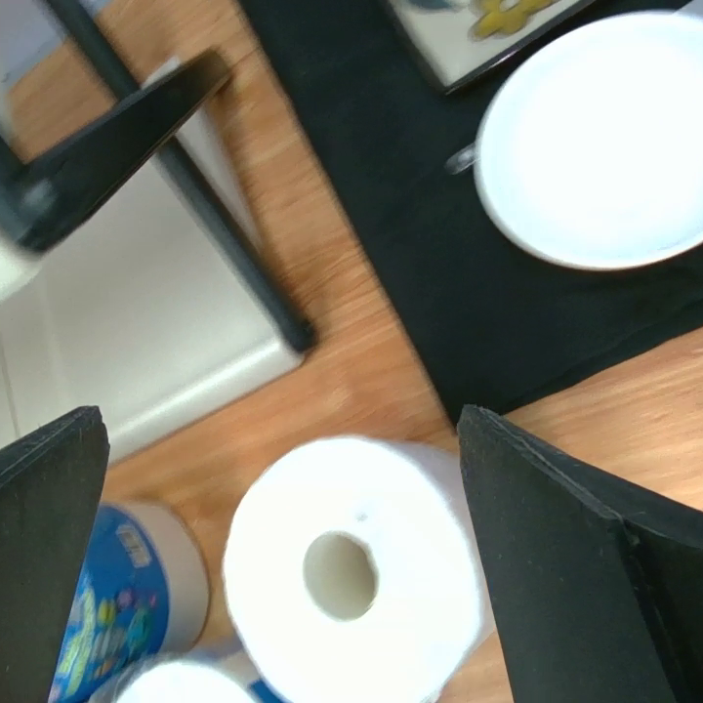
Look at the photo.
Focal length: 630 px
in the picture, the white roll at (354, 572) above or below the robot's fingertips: Below.
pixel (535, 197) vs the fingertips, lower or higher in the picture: Higher.
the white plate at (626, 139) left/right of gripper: Right.
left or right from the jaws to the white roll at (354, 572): Right.
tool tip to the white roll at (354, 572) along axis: 1.6 cm.
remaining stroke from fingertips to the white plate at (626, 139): 19.1 cm.
